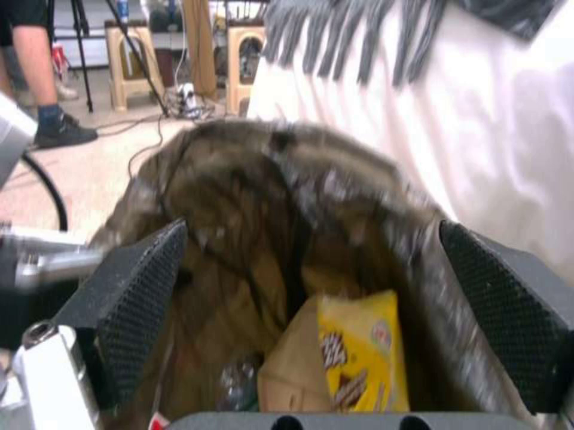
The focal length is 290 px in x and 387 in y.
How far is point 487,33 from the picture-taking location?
0.269 metres

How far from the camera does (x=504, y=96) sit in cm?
26.0

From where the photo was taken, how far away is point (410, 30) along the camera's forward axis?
0.335 m

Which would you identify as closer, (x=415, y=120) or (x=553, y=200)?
(x=553, y=200)

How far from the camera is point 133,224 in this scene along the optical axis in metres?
0.160

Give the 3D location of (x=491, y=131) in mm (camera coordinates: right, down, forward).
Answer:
(194, -60, 273)

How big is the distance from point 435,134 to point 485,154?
0.056 metres

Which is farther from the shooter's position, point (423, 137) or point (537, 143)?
point (423, 137)

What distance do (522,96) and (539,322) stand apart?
0.239 meters

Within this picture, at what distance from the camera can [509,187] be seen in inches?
10.60

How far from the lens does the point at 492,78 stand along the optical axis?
10.53 inches

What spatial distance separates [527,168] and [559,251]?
0.207 ft

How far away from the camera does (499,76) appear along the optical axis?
26.2 cm

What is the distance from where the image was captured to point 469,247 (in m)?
0.107

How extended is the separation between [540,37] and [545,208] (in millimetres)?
107

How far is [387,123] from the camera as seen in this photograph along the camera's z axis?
377mm

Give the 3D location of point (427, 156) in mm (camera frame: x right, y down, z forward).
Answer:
(163, -51, 335)

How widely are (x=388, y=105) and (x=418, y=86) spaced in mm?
45

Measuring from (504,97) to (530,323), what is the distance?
0.799 ft

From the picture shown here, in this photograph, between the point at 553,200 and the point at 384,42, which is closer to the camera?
the point at 553,200

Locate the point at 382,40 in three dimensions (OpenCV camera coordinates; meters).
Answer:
(0.123, -0.169, 0.373)
